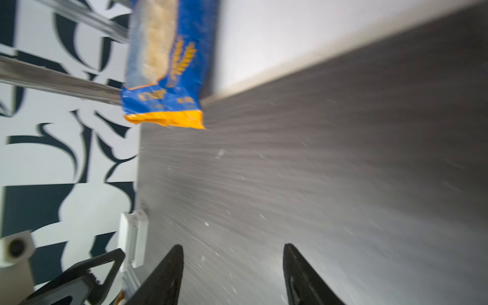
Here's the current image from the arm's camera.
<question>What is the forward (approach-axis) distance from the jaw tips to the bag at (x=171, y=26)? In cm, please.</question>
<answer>~16.6 cm</answer>
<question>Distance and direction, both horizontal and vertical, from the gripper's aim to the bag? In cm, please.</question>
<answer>6.5 cm to the left, 12.1 cm up</answer>
